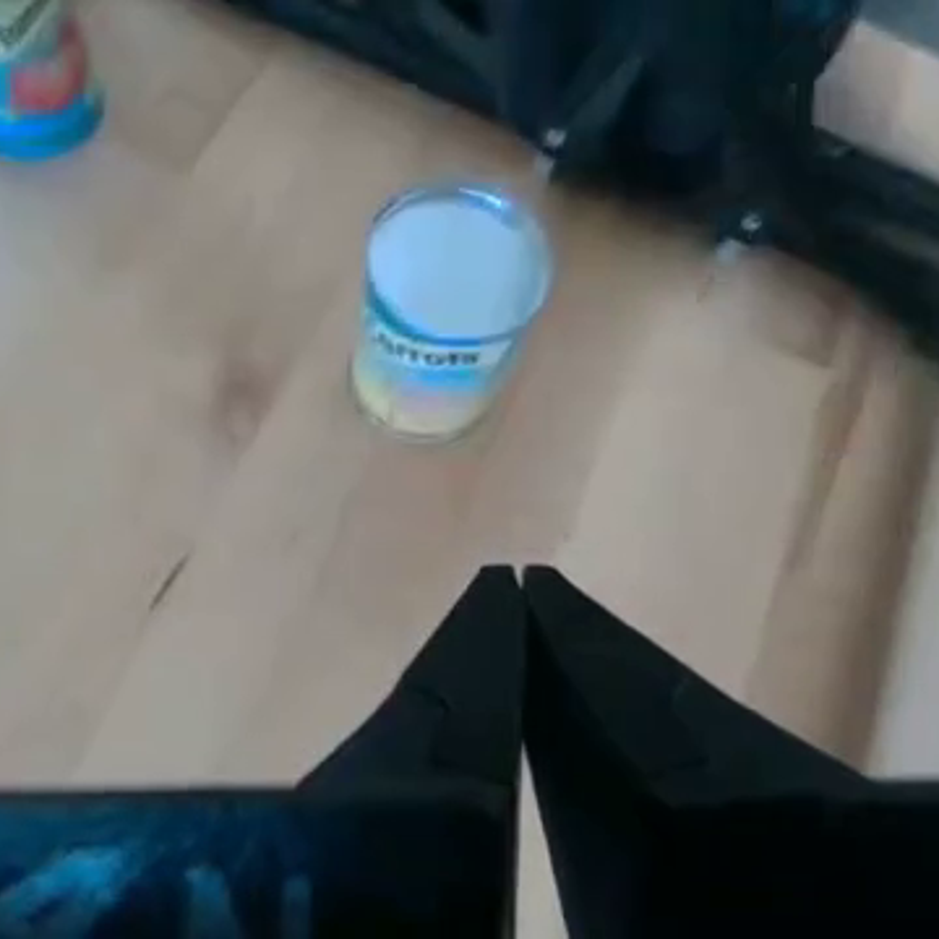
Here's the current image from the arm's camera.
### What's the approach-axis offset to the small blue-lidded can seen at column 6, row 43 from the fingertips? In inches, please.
about 11.1 in

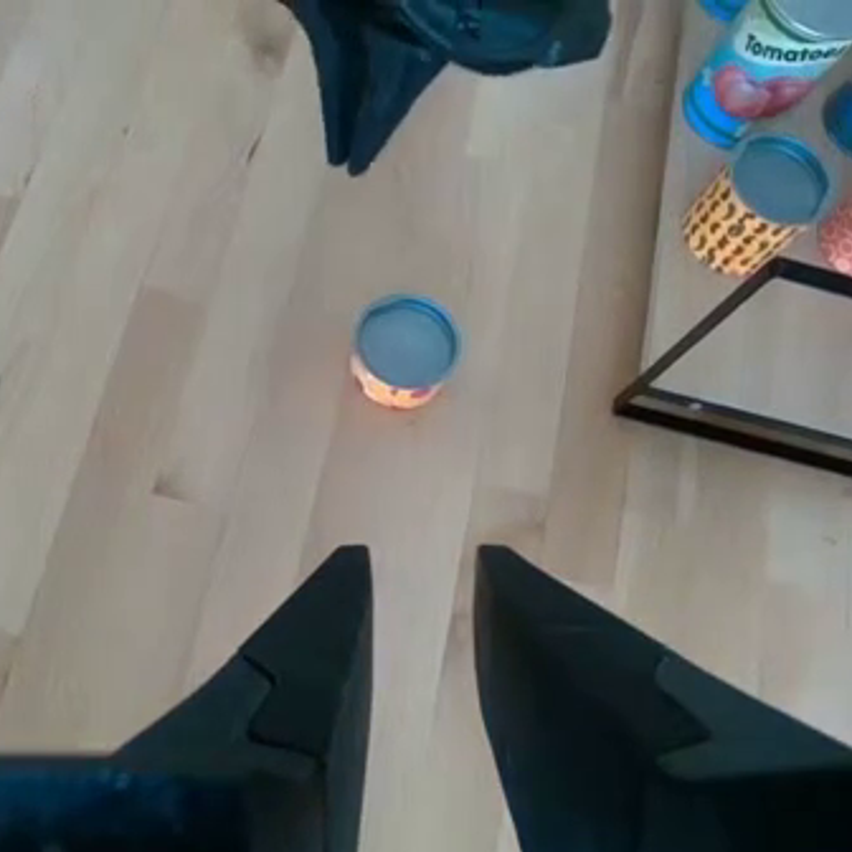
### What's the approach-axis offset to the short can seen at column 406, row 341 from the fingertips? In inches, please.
about 15.7 in

